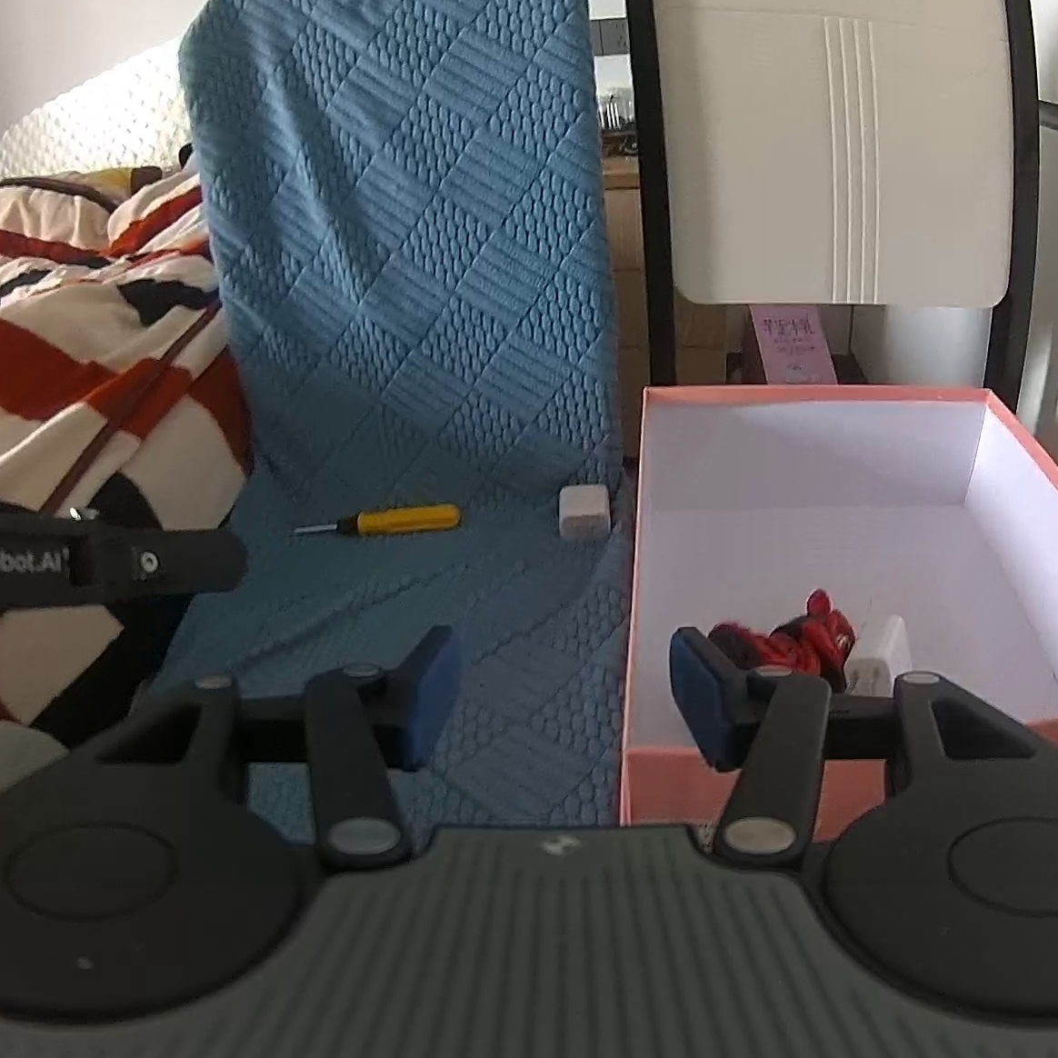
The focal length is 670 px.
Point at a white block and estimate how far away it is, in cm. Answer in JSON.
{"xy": [582, 510], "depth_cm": 56.7}
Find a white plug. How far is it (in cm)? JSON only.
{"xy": [881, 651], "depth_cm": 36.0}
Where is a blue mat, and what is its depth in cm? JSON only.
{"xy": [408, 283], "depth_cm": 53.8}
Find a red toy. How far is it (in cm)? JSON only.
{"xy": [789, 638], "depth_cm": 37.7}
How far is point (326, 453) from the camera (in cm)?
61.0
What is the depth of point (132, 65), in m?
1.280
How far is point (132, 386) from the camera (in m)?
0.509
